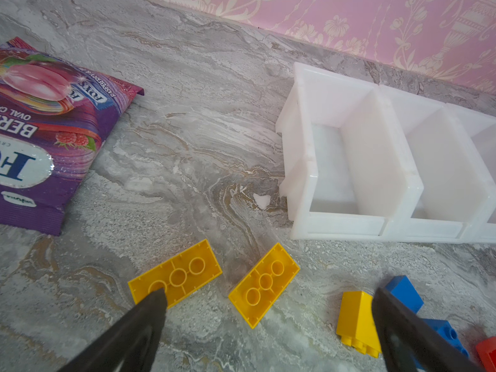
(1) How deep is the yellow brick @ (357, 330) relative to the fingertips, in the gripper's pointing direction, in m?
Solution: 0.050 metres ahead.
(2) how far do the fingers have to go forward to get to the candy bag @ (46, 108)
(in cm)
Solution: 13.8 centimetres forward.
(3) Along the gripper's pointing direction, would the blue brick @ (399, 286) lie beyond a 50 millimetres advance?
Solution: Yes
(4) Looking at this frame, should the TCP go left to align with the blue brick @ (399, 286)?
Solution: No
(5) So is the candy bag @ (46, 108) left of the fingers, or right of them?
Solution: I'd say left.
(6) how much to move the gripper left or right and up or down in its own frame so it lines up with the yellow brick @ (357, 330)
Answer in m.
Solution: It's 0.079 metres right and 0.109 metres down in the gripper's frame.
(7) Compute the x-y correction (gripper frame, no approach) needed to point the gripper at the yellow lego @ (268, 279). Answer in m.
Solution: In the gripper's frame, pointing the fingers straight at the yellow lego @ (268, 279) calls for a shift of 0.001 metres right and 0.079 metres down.
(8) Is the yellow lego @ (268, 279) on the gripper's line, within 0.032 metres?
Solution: No
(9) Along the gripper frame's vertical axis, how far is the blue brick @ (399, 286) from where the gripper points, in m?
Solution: For the arm to point straight at the blue brick @ (399, 286), its up/down shift in the gripper's own frame is 0.119 metres down.
